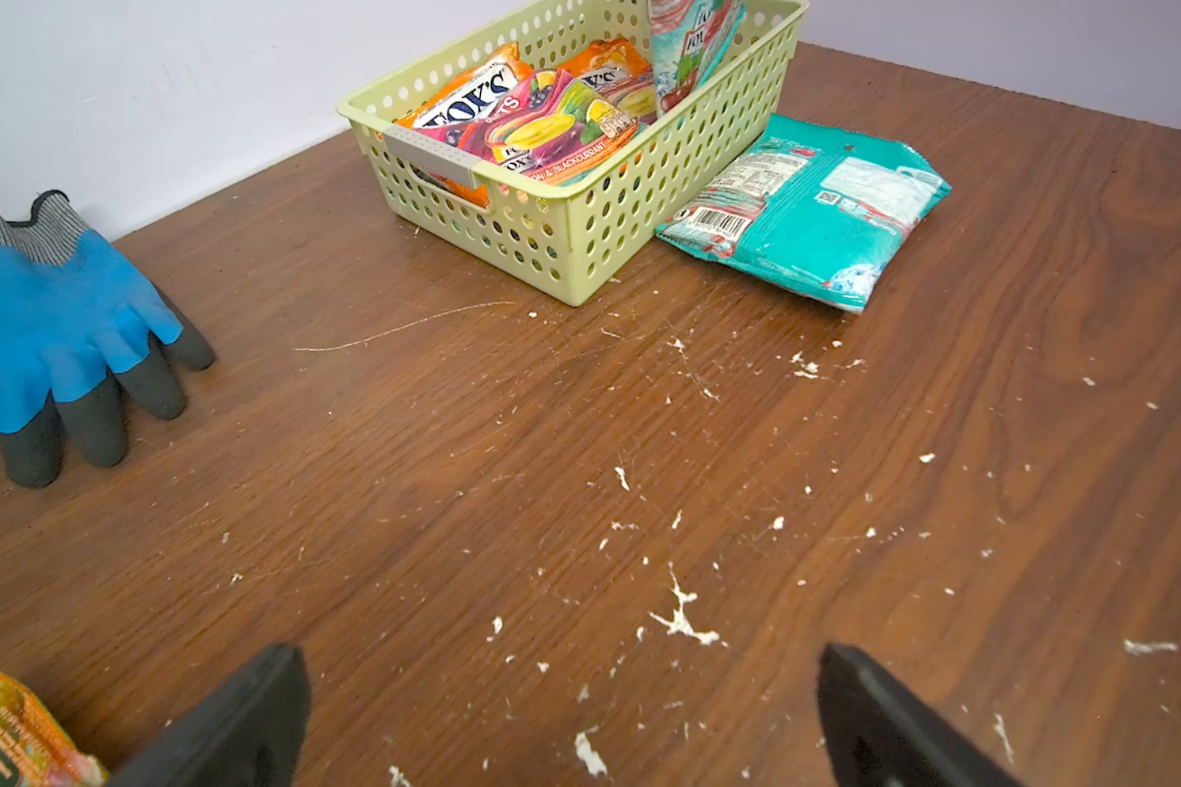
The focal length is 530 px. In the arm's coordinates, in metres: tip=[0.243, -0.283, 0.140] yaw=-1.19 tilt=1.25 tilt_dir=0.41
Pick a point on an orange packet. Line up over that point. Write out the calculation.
Orange packet: pixel (466, 102)
Where the gripper would land: (585, 782)
Offset right in the image ≈ -0.073 m
Offset up in the image ≈ 0.383 m
Image right, in the arm's axes = (cos(yaw), sin(yaw)) = (cos(-1.19), sin(-1.19)) = (0.372, -0.928)
Image up, in the arm's axes = (-sin(yaw), cos(yaw)) = (0.928, 0.372)
Move = offset right × image right + offset up × image up = -0.073 × (0.372, -0.928) + 0.383 × (0.928, 0.372) = (0.328, 0.210) m
New position = tip + move = (0.243, -0.283) + (0.328, 0.210) = (0.571, -0.073) m
Distance to move = √(0.328² + 0.210²) = 0.389 m
Lined up already (within 0.02 m)? 0.389 ≥ 0.02, so no
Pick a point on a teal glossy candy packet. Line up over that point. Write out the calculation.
Teal glossy candy packet: pixel (809, 211)
Where the gripper would land: (585, 782)
Offset right in the image ≈ 0.152 m
Offset up in the image ≈ 0.262 m
Image right, in the arm's axes = (cos(yaw), sin(yaw)) = (cos(-1.19), sin(-1.19)) = (0.372, -0.928)
Image up, in the arm's axes = (-sin(yaw), cos(yaw)) = (0.928, 0.372)
Move = offset right × image right + offset up × image up = 0.152 × (0.372, -0.928) + 0.262 × (0.928, 0.372) = (0.300, -0.044) m
New position = tip + move = (0.243, -0.283) + (0.300, -0.044) = (0.543, -0.327) m
Distance to move = √(0.300² + (-0.044)²) = 0.303 m
Lined up already (within 0.02 m)? 0.303 ≥ 0.02, so no
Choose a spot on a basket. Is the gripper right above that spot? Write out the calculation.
Basket: pixel (561, 237)
Where the gripper would land: (585, 782)
Offset right in the image ≈ -0.002 m
Offset up in the image ≈ 0.222 m
Image right, in the arm's axes = (cos(yaw), sin(yaw)) = (cos(-1.19), sin(-1.19)) = (0.372, -0.928)
Image up, in the arm's axes = (-sin(yaw), cos(yaw)) = (0.928, 0.372)
Move = offset right × image right + offset up × image up = -0.002 × (0.372, -0.928) + 0.222 × (0.928, 0.372) = (0.205, 0.084) m
New position = tip + move = (0.243, -0.283) + (0.205, 0.084) = (0.448, -0.199) m
Distance to move = √(0.205² + 0.084²) = 0.222 m
Lined up (within 0.02 m)? 0.222 ≥ 0.02, so no
